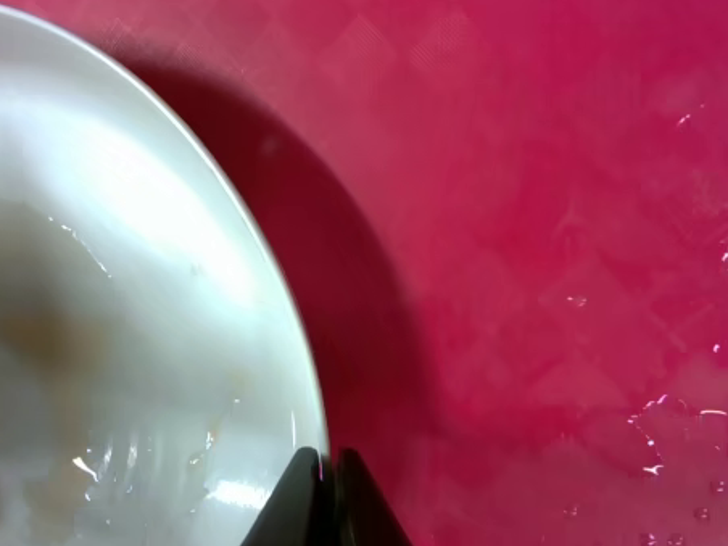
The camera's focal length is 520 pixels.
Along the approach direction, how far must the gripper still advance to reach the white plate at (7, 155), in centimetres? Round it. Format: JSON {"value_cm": 5}
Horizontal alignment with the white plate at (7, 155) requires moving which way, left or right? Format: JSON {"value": "left"}
